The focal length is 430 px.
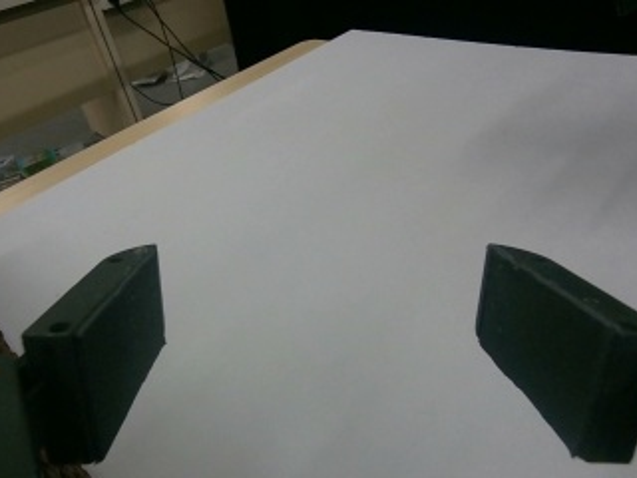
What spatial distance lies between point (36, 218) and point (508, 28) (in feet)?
2.908

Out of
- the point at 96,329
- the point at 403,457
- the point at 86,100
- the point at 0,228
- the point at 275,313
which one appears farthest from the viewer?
the point at 86,100

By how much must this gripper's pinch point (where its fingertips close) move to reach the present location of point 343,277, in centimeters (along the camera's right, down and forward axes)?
(1.4, 1.9, 16.9)

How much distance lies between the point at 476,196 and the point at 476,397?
16.9 cm

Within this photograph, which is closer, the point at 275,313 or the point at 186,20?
the point at 275,313

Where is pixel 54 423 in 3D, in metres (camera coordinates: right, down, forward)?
(-0.042, 0.029, 0.065)

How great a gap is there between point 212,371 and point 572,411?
0.194 m

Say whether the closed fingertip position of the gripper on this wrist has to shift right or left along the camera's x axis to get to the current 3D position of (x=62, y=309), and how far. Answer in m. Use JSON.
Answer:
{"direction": "left", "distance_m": 0.044}

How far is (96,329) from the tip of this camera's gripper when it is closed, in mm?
60

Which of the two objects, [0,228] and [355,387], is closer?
[355,387]

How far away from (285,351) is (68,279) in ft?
0.591

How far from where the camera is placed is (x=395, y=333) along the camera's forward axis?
0.803 ft

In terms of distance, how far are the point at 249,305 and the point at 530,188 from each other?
228 millimetres

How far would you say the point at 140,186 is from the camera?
1.284 feet

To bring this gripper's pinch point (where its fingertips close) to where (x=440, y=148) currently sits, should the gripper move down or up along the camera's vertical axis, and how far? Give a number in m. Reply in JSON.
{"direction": "up", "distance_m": 0.087}

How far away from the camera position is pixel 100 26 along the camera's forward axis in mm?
1347

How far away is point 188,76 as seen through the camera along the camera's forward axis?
2008mm

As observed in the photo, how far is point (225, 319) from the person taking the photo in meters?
0.263

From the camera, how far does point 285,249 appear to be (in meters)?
0.307

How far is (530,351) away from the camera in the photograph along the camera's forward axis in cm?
8.7

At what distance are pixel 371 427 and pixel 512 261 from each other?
0.143 metres

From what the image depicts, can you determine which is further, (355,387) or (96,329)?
(355,387)

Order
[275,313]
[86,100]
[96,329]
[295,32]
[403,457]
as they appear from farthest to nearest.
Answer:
[86,100], [295,32], [275,313], [403,457], [96,329]

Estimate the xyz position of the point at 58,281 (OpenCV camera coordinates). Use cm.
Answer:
(-19.2, 3.2, 30.3)

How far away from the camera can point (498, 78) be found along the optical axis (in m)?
0.496

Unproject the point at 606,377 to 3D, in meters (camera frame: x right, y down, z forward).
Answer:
(0.044, 0.021, 0.070)

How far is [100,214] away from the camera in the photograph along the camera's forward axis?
0.364 metres
